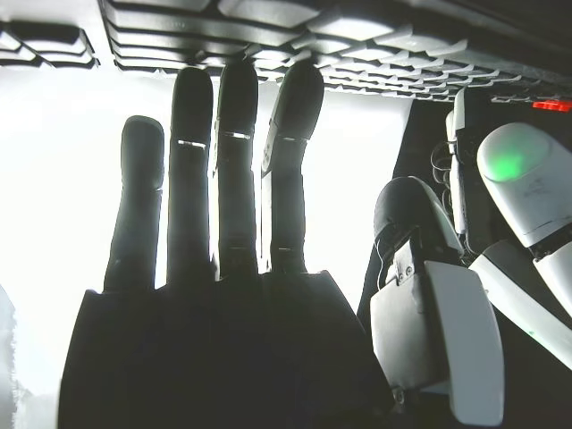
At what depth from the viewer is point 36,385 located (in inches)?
15.20

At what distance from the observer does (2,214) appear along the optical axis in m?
0.281

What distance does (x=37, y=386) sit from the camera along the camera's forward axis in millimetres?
388

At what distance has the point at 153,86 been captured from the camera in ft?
0.933
